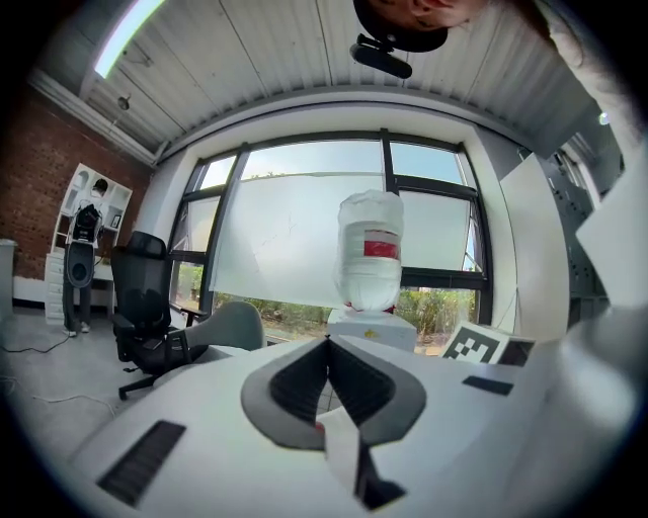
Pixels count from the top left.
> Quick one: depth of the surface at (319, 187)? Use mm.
Roughly 1309 mm
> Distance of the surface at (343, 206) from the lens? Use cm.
Roughly 57.2 cm
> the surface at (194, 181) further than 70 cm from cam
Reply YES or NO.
YES
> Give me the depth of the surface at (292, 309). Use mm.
Roughly 1195 mm
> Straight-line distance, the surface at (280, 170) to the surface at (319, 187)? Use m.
Roughly 0.510 m
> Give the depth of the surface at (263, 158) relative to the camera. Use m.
Roughly 1.519 m
